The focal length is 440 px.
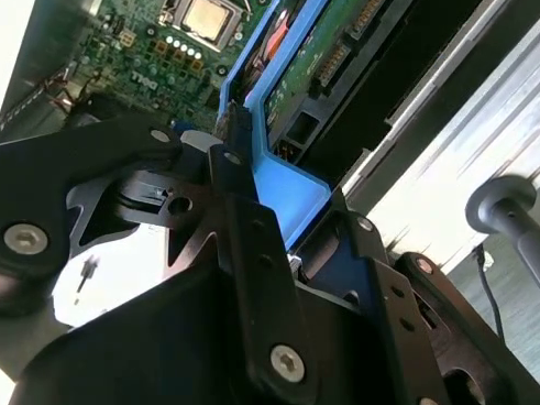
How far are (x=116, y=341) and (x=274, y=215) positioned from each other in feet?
0.147

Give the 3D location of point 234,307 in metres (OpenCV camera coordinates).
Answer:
(-0.006, 0.017, 0.071)

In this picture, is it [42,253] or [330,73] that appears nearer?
[42,253]

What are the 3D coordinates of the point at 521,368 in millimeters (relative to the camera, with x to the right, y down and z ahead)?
(54, 36, 98)

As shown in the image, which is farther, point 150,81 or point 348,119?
point 150,81

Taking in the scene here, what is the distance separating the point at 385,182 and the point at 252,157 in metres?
0.196

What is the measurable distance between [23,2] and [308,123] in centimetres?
21.3

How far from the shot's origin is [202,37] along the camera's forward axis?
38.8 centimetres

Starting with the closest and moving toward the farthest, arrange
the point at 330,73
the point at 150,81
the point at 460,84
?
1. the point at 330,73
2. the point at 460,84
3. the point at 150,81

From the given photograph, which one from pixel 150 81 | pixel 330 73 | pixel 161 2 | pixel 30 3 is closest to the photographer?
pixel 330 73

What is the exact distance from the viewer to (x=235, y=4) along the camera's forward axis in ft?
1.235

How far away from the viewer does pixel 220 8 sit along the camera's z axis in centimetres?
37.6

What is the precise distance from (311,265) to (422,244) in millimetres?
479

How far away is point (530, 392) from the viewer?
9.3 cm

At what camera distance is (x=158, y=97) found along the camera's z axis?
0.416 m

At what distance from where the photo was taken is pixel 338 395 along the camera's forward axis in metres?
0.073

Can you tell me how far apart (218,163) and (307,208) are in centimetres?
3.6

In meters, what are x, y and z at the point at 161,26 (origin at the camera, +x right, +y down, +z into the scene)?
(-0.100, -0.161, 0.386)

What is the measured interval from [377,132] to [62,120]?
0.308 metres

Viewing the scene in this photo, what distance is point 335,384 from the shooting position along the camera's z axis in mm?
75

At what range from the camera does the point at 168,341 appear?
0.216ft

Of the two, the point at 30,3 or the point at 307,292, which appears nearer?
the point at 307,292

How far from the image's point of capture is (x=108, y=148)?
93mm
